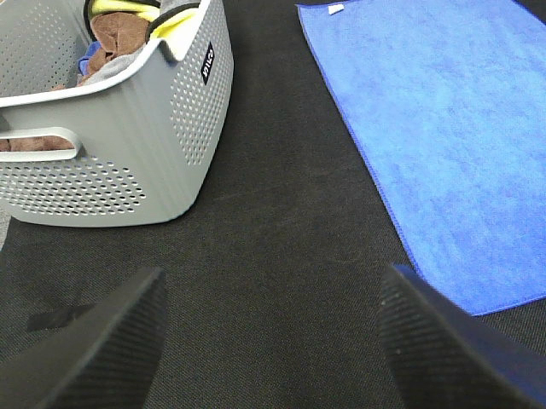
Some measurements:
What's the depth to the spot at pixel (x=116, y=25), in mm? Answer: 631mm.
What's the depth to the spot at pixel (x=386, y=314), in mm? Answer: 114mm.
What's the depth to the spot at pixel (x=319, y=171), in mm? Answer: 486mm.
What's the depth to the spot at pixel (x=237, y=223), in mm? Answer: 452mm.
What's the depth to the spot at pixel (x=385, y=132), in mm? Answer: 513mm.
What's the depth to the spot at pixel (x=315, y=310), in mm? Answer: 378mm.
